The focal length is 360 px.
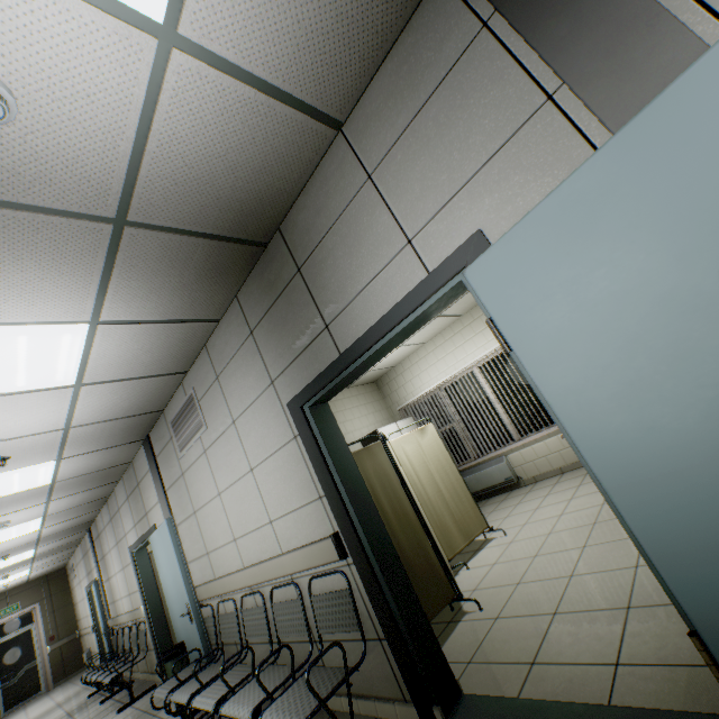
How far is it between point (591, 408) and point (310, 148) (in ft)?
6.74

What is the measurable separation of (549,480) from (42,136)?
23.6ft

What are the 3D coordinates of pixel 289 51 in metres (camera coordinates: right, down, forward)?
(-0.33, -1.44, 1.67)

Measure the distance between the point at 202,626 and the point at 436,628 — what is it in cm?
267

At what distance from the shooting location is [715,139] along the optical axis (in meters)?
1.03

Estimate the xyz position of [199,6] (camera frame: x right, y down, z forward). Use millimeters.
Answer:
(-623, -1375, 1399)

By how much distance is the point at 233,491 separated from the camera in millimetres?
3602

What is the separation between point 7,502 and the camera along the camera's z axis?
16.4 ft

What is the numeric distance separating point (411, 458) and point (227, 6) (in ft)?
14.4

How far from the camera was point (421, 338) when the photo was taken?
720 cm

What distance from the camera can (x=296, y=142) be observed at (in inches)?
82.8

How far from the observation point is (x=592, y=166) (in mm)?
1242

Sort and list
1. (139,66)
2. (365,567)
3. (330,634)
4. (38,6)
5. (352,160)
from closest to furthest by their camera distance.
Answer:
(38,6) → (139,66) → (352,160) → (365,567) → (330,634)

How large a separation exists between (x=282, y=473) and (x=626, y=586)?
103 inches

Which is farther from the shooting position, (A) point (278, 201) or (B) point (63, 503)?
(B) point (63, 503)

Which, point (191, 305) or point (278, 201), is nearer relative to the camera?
point (278, 201)

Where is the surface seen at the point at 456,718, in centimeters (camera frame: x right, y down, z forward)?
(56, 206, 206)

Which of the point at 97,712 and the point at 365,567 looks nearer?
the point at 365,567

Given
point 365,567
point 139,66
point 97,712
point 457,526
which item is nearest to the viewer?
point 139,66

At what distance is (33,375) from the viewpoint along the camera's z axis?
114 inches

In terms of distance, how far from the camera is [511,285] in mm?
1499

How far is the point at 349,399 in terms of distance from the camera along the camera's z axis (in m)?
7.96

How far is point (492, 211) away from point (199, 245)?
190 cm
